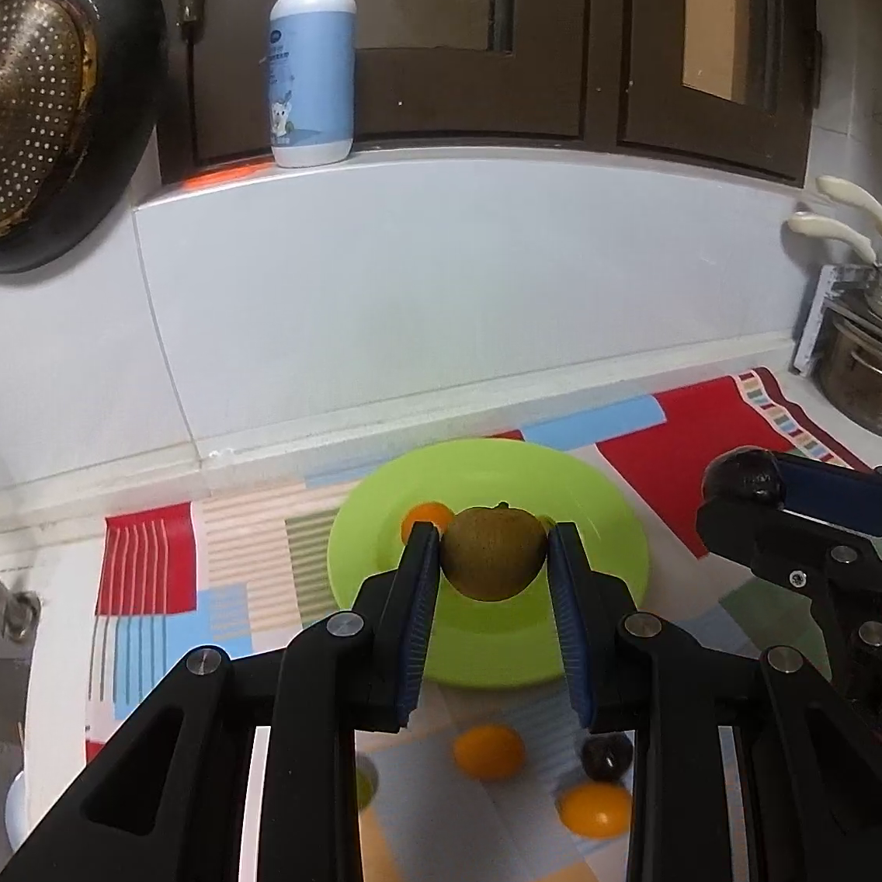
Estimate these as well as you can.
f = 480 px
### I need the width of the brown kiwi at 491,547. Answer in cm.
2.4

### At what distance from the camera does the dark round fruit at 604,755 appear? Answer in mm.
187

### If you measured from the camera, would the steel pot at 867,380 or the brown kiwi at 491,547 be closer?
brown kiwi

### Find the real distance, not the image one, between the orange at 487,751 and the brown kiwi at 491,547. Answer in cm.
15.4

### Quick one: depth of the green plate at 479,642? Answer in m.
0.260

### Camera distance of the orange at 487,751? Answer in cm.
19.0

